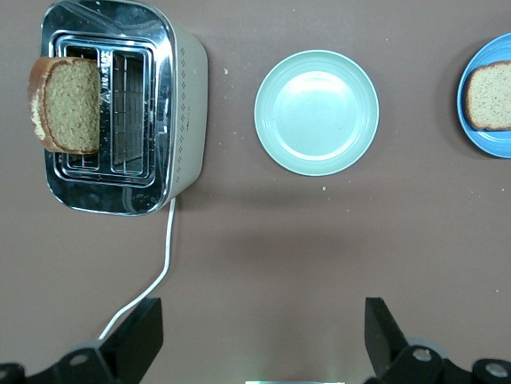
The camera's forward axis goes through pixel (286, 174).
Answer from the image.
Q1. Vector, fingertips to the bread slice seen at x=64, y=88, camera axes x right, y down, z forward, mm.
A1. (-225, -153, 197)

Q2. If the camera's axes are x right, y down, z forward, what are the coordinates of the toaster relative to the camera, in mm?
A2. (-150, -125, 385)

